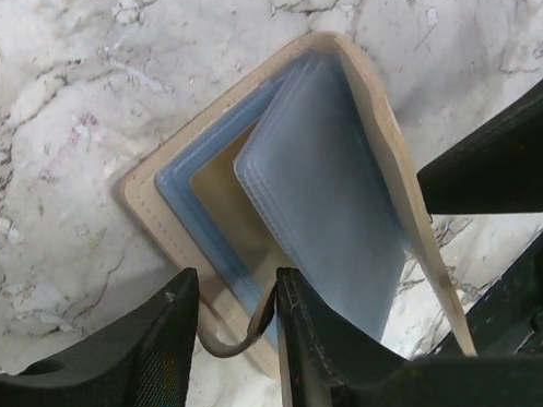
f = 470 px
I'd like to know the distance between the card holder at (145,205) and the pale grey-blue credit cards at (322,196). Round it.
5 centimeters
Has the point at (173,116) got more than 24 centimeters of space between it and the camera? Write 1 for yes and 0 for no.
0
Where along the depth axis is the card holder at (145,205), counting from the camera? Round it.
15 centimeters
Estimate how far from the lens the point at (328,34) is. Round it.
16 centimeters
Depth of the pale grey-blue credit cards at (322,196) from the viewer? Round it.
15 centimeters
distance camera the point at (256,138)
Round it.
13 centimeters
